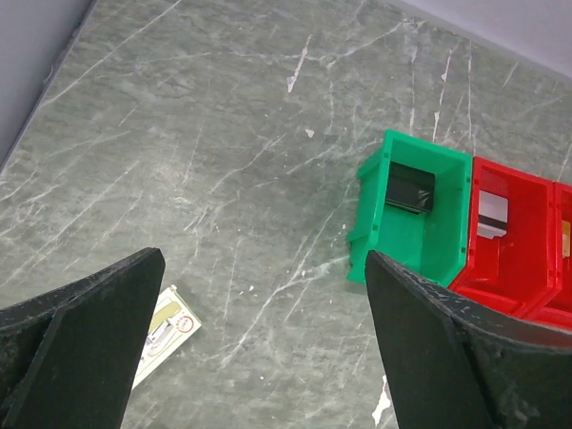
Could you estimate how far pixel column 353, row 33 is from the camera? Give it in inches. around 22.3 in
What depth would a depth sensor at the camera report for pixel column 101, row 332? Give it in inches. around 3.9 in
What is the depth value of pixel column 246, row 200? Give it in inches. around 18.5 in
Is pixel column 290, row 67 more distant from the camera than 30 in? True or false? false
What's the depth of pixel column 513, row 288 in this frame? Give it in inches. around 19.5 in
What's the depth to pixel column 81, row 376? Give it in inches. around 3.5 in
